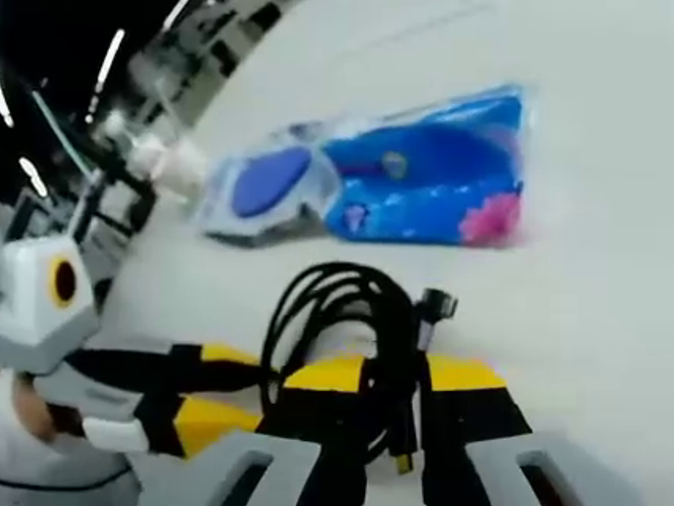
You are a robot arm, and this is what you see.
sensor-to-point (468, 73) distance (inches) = 8
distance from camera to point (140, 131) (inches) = 15
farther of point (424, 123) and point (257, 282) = point (257, 282)
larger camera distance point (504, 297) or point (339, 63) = point (339, 63)
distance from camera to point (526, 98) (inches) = 7
